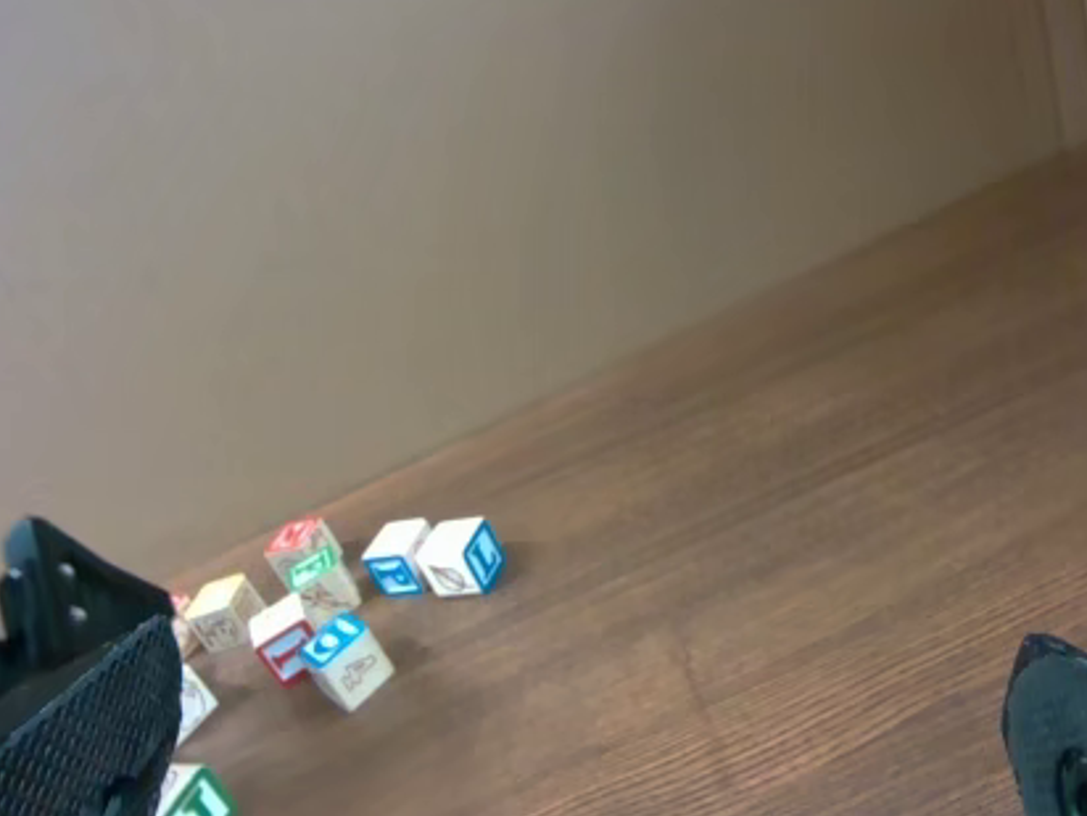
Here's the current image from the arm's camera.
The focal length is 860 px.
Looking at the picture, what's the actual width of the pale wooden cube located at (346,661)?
4.1 cm
